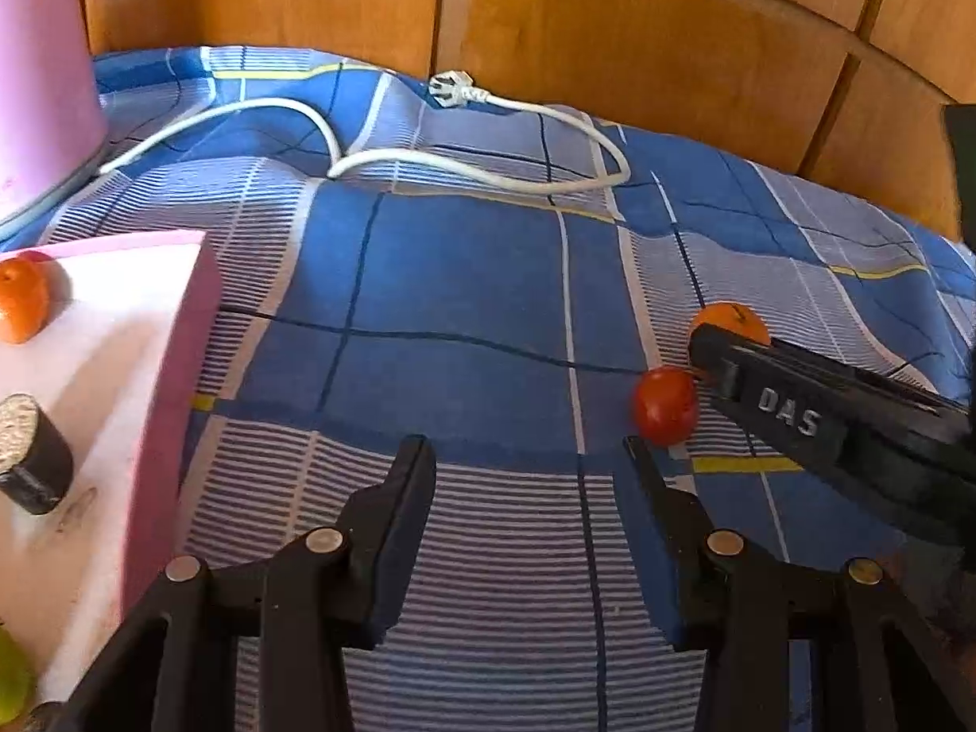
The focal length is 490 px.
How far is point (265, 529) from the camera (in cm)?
12.5
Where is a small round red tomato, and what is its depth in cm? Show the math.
Location: (665, 401)
Endpoints: (657, 368), (672, 444)
Span in pixels = √((672 − 657)² + (444 − 368)²) = 77 px
Physical span ≈ 2.9 cm
Distance from the camera = focal length × physical span ÷ span in pixels = 490 × 2.9 ÷ 77 = 18.5 cm
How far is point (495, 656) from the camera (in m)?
0.114
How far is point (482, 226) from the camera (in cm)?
24.8
